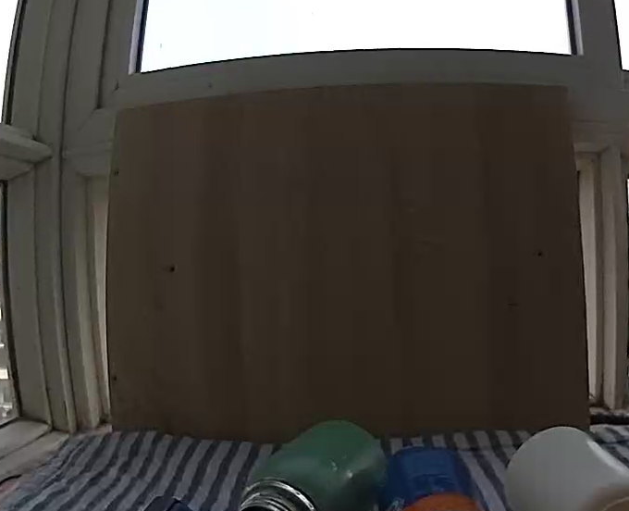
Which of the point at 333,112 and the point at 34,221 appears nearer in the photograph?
the point at 333,112

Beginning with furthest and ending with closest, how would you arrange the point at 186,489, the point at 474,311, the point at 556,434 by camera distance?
the point at 474,311, the point at 186,489, the point at 556,434

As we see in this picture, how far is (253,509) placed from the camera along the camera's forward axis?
0.310 metres

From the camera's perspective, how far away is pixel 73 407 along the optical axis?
0.722 meters

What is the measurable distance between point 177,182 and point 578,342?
48.6 cm

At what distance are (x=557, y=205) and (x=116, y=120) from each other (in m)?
0.537

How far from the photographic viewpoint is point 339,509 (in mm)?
319

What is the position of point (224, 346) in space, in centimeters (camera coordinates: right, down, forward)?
(-10.1, 9.8, 62.0)

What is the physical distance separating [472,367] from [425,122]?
272 mm

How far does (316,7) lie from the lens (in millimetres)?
696

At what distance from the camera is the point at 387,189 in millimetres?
607

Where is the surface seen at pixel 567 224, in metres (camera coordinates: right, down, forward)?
(0.271, -0.039, 0.573)

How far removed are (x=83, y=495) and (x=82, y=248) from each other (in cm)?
37.1

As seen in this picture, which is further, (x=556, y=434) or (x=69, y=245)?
(x=69, y=245)

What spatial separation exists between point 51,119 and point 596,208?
71.9cm

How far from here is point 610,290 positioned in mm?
623

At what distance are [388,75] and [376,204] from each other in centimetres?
17.0

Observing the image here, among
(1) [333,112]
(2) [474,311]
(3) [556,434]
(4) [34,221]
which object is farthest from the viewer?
(4) [34,221]

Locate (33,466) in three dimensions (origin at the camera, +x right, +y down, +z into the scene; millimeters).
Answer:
(-322, 214, 546)

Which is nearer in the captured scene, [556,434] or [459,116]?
[556,434]

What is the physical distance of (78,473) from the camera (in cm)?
49.4

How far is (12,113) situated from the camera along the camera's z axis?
2.236 ft

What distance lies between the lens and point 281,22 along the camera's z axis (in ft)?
2.304
